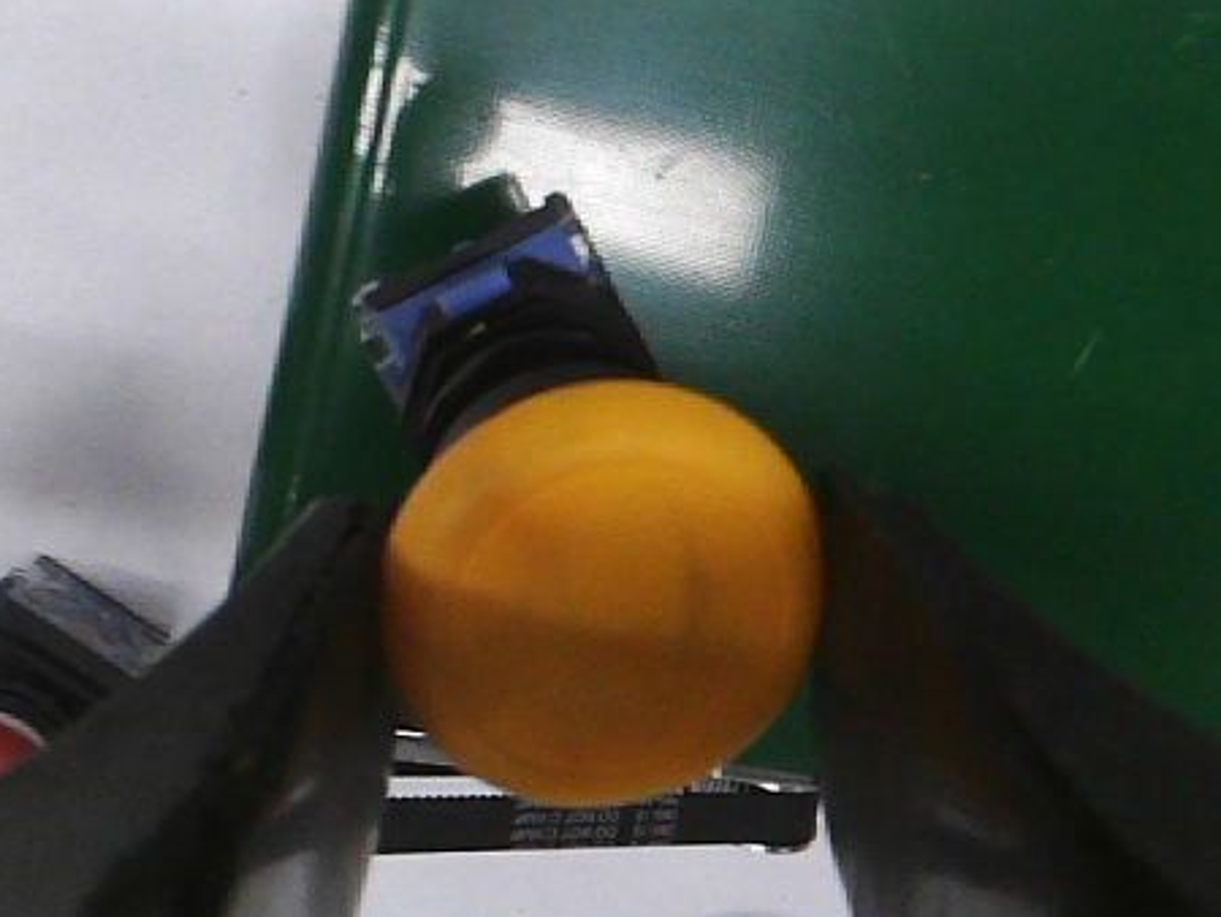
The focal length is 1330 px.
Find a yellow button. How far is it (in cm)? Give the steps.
Position in the image: (601, 606)
Edges: (383, 592), (820, 592)
Span in pixels = 820 - 383 = 437 px
Actual span ≈ 3.8 cm
Depth = focal length * actual span / span in pixels = 1330 * 3.8 / 437 = 11.6 cm
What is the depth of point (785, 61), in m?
0.21
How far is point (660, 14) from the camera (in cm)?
20.8
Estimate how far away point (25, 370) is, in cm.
26.9
